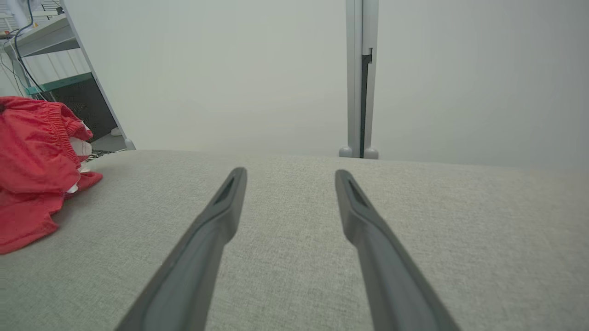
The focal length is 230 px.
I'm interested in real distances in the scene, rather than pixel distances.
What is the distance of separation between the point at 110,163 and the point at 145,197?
23.9 centimetres

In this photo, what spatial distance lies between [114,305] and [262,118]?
1.896 ft

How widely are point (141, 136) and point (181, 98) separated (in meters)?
0.34

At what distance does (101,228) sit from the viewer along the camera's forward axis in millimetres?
272

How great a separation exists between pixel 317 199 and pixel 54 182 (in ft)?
1.17

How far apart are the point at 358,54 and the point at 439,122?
0.843 feet

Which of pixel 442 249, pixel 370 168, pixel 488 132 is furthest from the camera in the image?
pixel 488 132

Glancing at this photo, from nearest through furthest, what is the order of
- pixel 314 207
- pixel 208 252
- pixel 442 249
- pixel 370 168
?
pixel 208 252
pixel 442 249
pixel 314 207
pixel 370 168

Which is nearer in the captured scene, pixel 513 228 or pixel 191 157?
pixel 513 228

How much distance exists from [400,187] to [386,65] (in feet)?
1.17

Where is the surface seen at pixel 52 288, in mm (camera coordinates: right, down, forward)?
(-237, 124, 205)

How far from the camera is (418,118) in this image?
0.55 metres

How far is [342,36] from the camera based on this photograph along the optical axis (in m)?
0.51

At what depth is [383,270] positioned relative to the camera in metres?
0.06

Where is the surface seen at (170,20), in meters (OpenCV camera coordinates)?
(-0.354, -0.415, 0.634)

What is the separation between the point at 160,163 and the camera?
0.43m

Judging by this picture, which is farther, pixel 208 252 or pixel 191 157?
pixel 191 157

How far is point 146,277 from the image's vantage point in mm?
203

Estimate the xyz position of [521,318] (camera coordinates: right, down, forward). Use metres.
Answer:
(0.154, 0.106, 0.140)

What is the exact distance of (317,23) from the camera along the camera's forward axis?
0.52m

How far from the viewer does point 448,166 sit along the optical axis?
320mm

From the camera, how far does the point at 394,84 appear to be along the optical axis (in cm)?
52.7

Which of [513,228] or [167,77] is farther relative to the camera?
[167,77]
